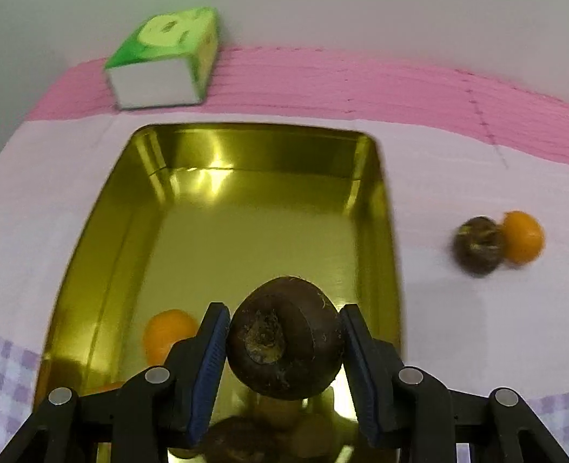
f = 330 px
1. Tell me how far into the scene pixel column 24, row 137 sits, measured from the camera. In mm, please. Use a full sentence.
Measured from the camera, pixel column 24, row 137 is 297 millimetres away.
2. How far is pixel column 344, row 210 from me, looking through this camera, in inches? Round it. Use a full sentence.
Pixel column 344, row 210 is at a depth of 9 inches.
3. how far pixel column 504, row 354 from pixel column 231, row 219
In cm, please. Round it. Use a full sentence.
A straight line from pixel column 504, row 354 to pixel column 231, row 219 would be 21 centimetres long.
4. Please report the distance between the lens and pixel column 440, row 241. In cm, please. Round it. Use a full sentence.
The estimated depth of pixel column 440, row 241 from the camera is 22 centimetres.
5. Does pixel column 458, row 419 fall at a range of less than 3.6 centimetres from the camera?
No
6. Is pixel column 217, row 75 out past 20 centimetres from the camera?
Yes
